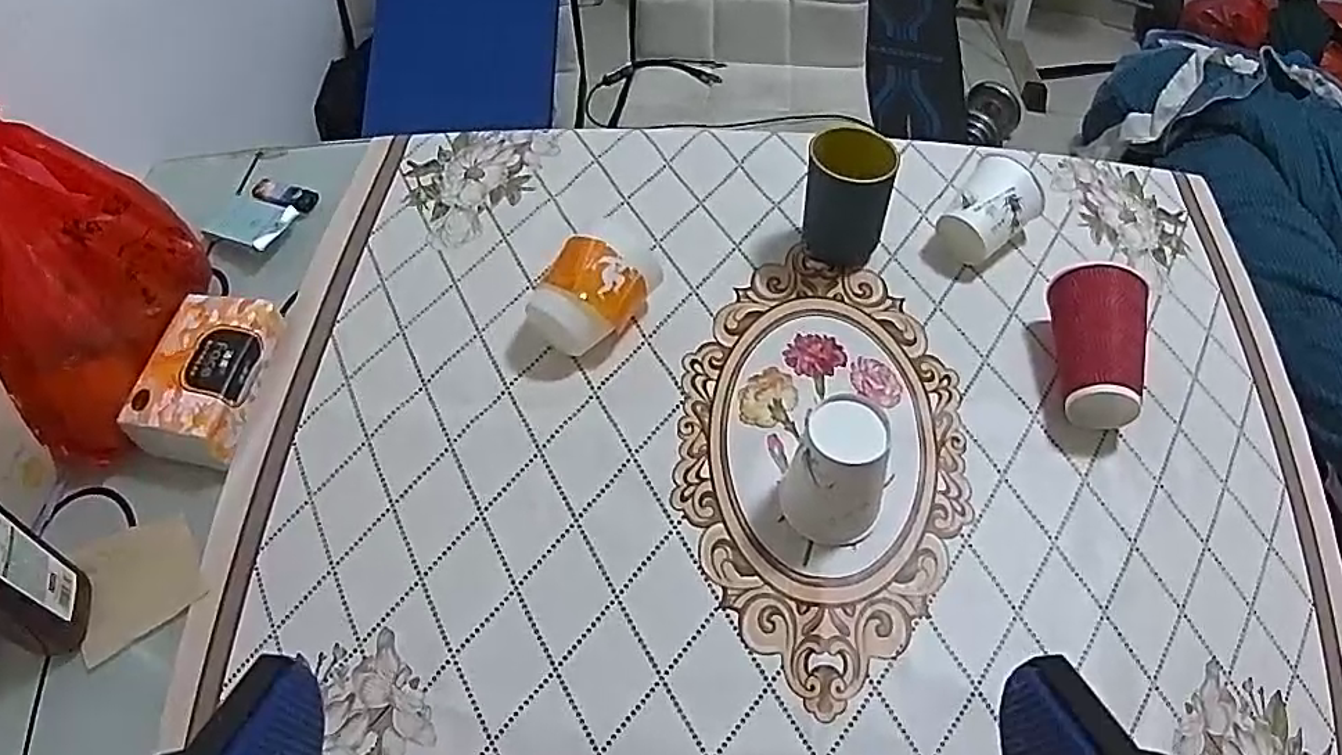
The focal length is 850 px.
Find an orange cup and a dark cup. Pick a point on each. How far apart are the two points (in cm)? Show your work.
Orange cup: at (593, 295), depth ≈ 60.5 cm
Dark cup: at (849, 196), depth ≈ 62.1 cm
Difference across the image ≈ 20.8 cm
Depth difference = 62.1 - 60.5 = 1.6 cm
Straight-line distance = sqrt(difference across the image^2 + depth difference^2) = sqrt(20.8^2 + 1.6^2) = 20.9 cm
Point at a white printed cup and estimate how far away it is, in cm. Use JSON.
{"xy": [992, 209], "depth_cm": 65.4}
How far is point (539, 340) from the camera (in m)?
0.660
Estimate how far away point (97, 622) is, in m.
0.532
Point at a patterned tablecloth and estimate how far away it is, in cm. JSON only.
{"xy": [514, 583], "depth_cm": 55.0}
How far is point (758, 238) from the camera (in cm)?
71.4
